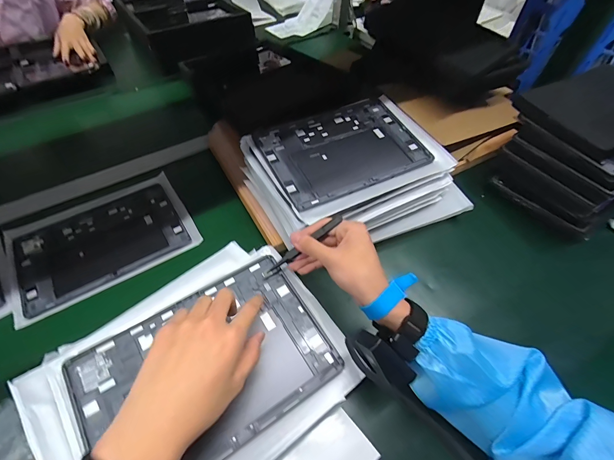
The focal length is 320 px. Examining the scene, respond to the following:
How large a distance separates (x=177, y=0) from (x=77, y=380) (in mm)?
1299

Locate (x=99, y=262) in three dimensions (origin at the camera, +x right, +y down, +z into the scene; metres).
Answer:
(-0.340, 0.053, 0.499)

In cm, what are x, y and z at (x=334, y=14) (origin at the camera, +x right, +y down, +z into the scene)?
(9.0, -72.8, 107.4)

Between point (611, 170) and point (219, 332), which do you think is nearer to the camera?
point (219, 332)

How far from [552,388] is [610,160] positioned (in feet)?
1.134

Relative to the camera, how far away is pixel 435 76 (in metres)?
0.612

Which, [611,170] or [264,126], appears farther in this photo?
[264,126]

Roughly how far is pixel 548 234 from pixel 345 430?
47.5cm

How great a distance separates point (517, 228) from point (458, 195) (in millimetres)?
127

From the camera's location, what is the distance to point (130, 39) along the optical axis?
3.628 feet

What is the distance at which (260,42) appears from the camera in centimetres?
92.8

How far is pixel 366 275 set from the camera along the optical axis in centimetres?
34.8

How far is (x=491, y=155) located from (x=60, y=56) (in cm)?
109.6

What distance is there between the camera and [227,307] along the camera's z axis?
290 millimetres

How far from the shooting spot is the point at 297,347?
0.365 m

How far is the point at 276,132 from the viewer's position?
0.522 meters

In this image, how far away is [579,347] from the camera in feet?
1.751

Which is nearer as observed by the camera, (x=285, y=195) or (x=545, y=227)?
(x=285, y=195)

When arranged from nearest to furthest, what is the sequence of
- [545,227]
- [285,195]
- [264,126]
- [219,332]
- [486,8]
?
1. [219,332]
2. [285,195]
3. [545,227]
4. [264,126]
5. [486,8]

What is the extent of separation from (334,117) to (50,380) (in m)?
0.529

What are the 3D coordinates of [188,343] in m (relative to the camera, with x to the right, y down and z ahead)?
(-0.096, 0.092, 0.249)

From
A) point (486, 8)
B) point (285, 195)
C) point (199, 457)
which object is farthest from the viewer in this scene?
point (486, 8)

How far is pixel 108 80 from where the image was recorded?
877mm
